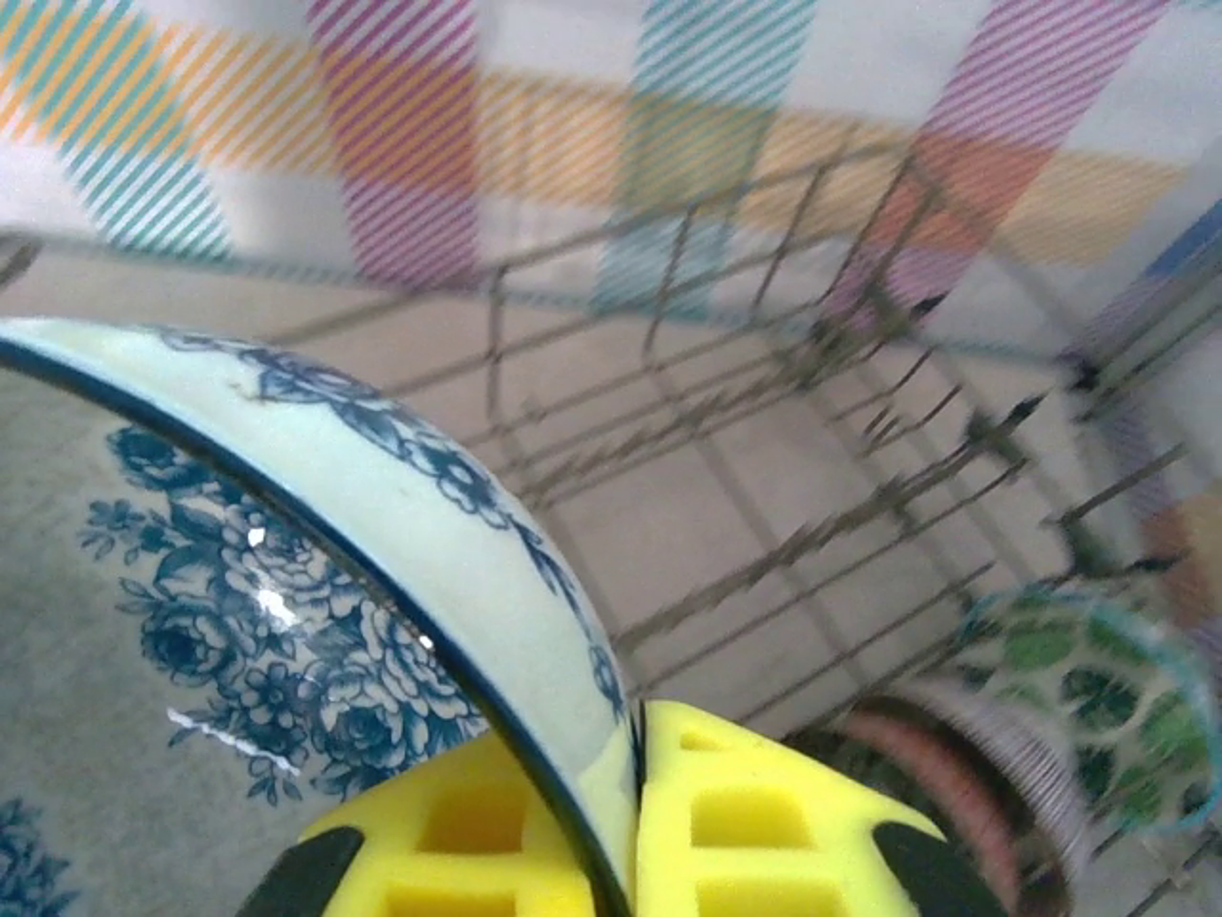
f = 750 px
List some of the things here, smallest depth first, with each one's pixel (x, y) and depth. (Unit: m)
- green leaf patterned cup: [1131, 696]; 0.379 m
- metal wire dish rack: [778, 501]; 0.496 m

